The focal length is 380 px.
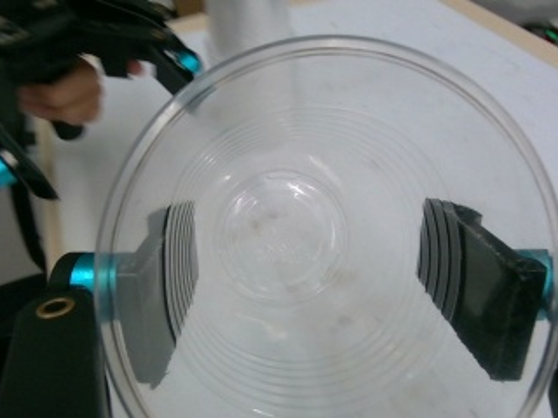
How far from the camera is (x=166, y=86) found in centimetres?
24.1

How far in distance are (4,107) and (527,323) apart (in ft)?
0.775

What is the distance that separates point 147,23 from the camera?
22.8cm

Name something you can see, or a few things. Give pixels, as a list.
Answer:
- clear ribbed plastic cup (326, 235)

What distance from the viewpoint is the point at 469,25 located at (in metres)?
0.462

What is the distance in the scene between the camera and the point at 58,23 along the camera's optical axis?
208mm

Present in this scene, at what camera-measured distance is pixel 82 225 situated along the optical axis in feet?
0.972

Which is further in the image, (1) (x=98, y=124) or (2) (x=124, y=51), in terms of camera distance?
(1) (x=98, y=124)

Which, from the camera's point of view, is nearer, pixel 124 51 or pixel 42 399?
pixel 42 399

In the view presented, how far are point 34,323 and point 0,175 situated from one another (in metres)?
0.156

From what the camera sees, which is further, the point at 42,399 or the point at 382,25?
the point at 382,25

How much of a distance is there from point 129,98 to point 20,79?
0.654 ft

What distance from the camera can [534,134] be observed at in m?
0.338

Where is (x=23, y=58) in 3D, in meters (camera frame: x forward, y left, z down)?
(0.205, 0.142, -0.084)

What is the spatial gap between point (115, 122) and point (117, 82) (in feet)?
0.244

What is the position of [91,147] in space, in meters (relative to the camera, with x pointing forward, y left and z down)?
(0.354, 0.178, -0.059)

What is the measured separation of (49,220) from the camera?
0.984 feet

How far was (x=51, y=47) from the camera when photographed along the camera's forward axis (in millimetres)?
213
